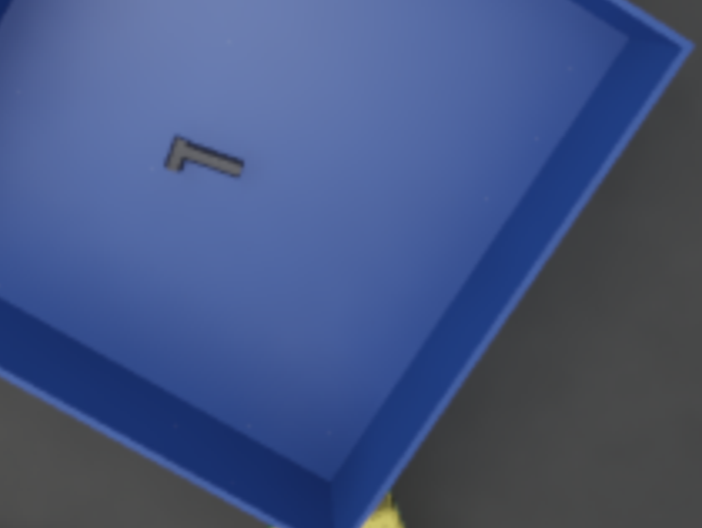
- What's the distance to the bin at x=272, y=58 from the camera position?
a: 45.9 cm
b: 12.7 cm
c: 19.5 cm
d: 29.9 cm
- a
- What's the depth of the hex key at x=202, y=158 in this frame?
a: 46.2 cm
b: 31.5 cm
- a
- So how far away from us is the spot at x=192, y=436 in this picture?
a: 47.5 cm
b: 21.2 cm
c: 31.7 cm
- a
- How far does the camera sit from the spot at x=262, y=192?
a: 75.6 cm
b: 47.7 cm
- b
